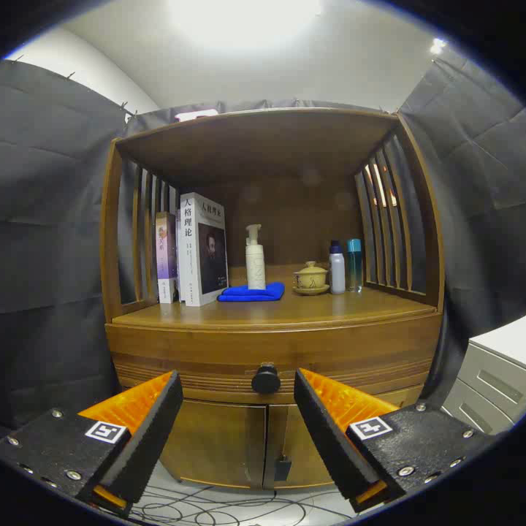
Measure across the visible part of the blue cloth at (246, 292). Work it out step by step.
Actual span: about 13.3 cm
Opposite edges: (221, 293), (283, 291)
Span in the image = sqrt((283 - 221)^2 + (293 - 291)^2) = 62 px
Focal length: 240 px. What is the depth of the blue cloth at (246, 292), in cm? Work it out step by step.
Distance = focal length * actual span / span in the image = 240 * 13.3 / 62 = 51.5 cm
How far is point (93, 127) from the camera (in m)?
0.863
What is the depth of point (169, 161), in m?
0.467
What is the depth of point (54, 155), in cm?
68.9
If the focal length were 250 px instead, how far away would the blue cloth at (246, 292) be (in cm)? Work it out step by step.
Distance = focal length * actual span / span in the image = 250 * 13.3 / 62 = 53.6 cm
